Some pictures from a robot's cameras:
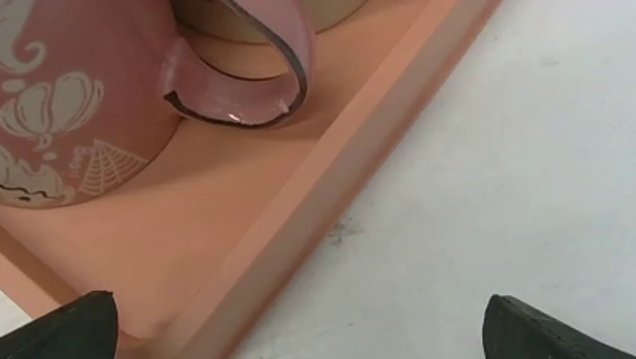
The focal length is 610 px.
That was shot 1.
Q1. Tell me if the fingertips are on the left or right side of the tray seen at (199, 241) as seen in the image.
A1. Right.

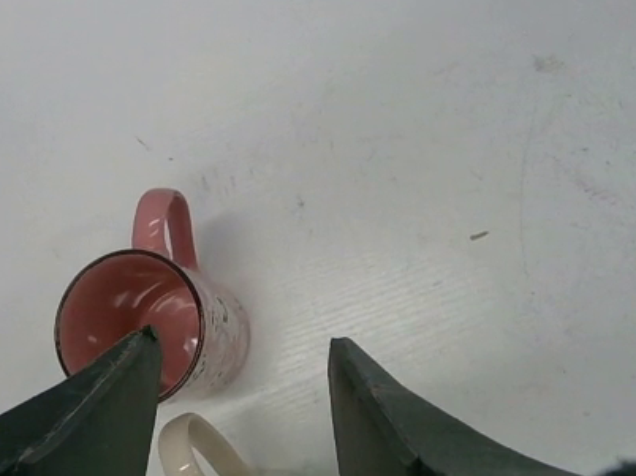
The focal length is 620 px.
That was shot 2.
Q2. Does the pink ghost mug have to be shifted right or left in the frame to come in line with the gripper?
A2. Right.

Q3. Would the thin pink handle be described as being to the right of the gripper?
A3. No.

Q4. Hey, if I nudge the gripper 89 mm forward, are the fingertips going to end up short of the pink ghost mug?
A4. Yes.

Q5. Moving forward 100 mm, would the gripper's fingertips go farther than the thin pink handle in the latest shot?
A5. No.

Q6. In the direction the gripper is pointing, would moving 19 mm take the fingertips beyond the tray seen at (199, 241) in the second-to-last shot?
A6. No.

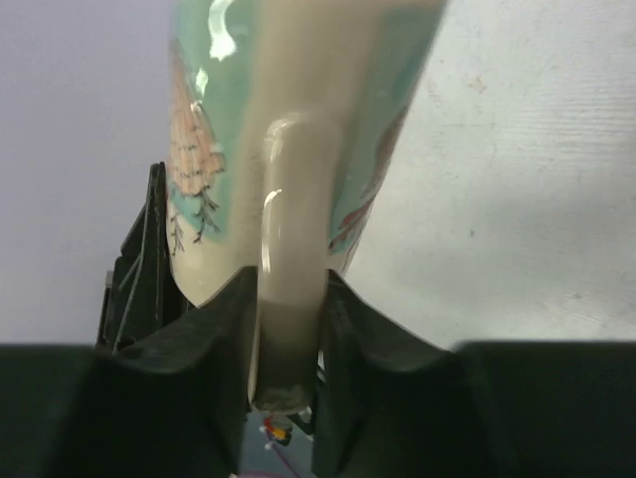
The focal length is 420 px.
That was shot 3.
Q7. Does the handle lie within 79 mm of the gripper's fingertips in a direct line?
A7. Yes.

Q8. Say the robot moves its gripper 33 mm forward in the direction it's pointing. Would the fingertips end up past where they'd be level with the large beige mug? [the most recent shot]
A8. Yes.

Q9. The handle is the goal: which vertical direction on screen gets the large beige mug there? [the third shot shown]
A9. Down.

